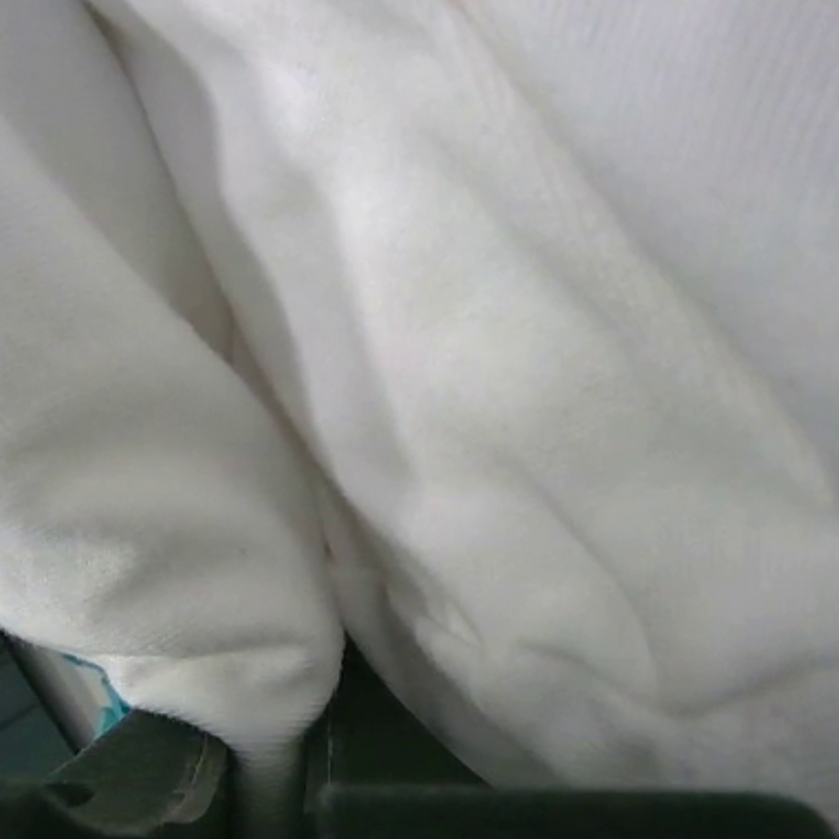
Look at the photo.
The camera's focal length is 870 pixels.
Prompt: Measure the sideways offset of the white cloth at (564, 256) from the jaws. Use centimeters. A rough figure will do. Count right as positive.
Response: +2

